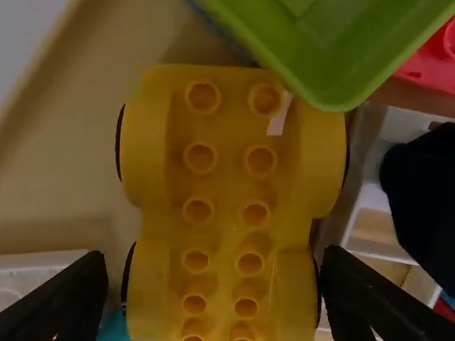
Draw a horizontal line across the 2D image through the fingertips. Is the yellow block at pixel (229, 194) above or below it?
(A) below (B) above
B
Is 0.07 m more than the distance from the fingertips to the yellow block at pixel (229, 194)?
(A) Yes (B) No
A
